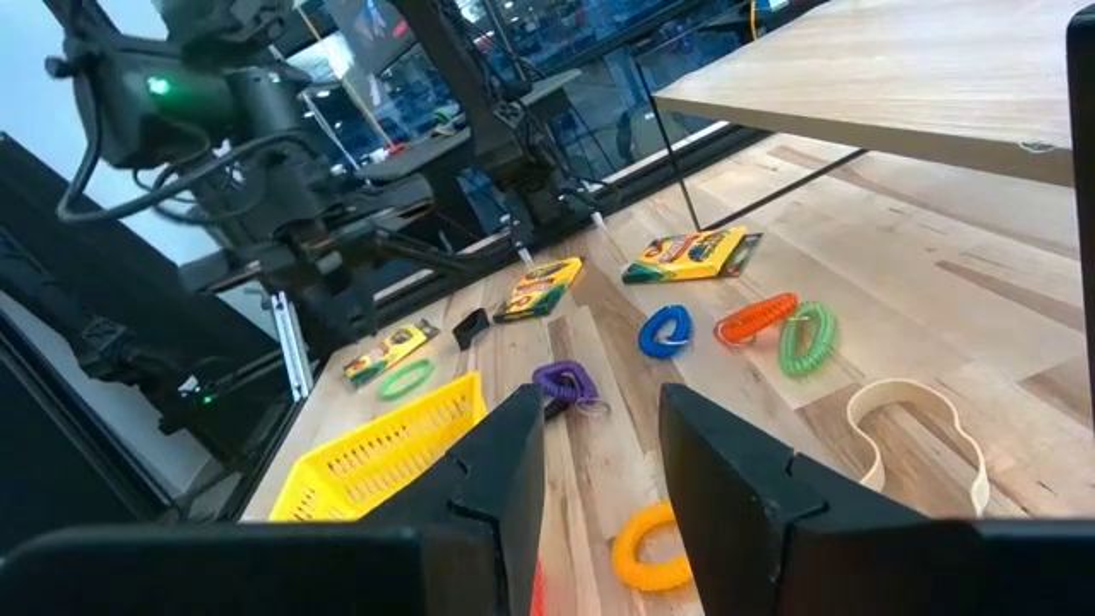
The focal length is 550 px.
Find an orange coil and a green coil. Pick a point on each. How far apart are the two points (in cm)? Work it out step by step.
Orange coil: at (770, 310), depth ≈ 37.8 cm
Green coil: at (796, 365), depth ≈ 32.9 cm
Offset across the image ≈ 3.3 cm
Depth offset = 37.8 - 32.9 = 4.9 cm
Total distance = √(offset across the image² + depth offset²) = √(3.3² + 4.9²) = 5.9 cm
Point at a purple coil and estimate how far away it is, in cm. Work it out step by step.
Pixel: (565, 382)
Edge pixels: (532, 381), (591, 381)
Apparent size = 591 - 532 = 59 px
Actual size ≈ 4.3 cm
Depth = focal length × actual size / apparent size = 550 × 4.3 / 59 = 40.1 cm
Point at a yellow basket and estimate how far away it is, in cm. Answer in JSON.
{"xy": [360, 469], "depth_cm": 40.4}
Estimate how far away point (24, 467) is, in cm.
189.3
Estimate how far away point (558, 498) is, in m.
0.333
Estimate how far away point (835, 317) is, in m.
0.356
